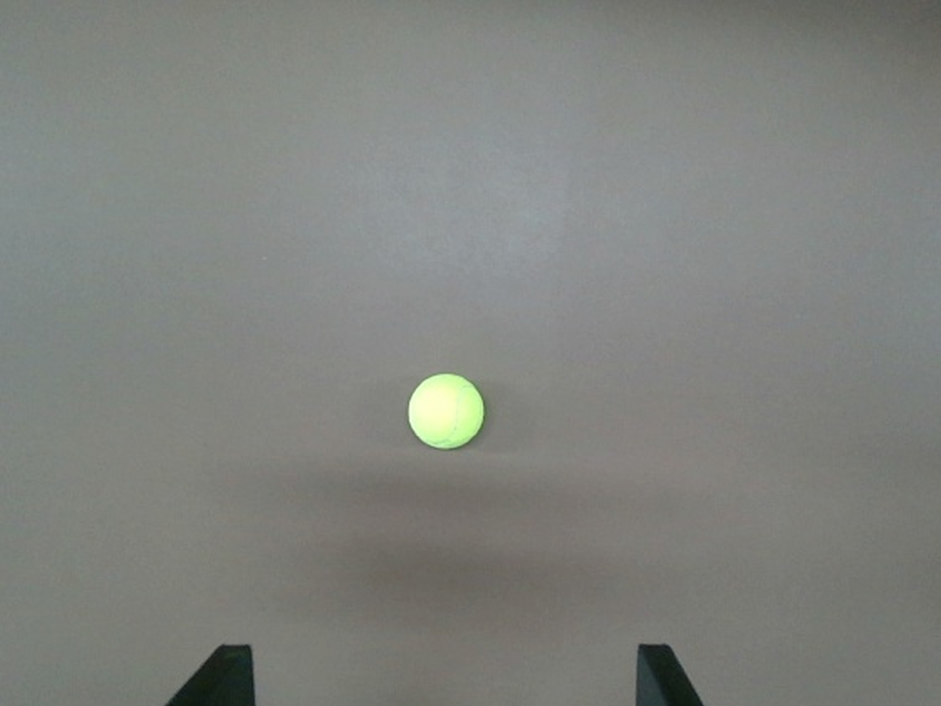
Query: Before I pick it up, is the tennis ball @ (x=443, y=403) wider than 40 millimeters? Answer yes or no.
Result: Yes
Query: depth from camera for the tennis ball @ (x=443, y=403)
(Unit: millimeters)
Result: Approx. 557 millimeters
